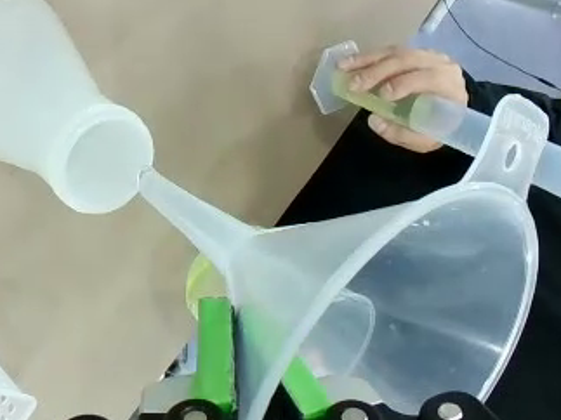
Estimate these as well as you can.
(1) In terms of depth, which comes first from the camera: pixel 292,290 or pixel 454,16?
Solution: pixel 292,290
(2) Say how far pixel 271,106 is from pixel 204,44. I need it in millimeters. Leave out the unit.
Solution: 102
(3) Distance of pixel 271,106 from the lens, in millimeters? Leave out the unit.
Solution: 546
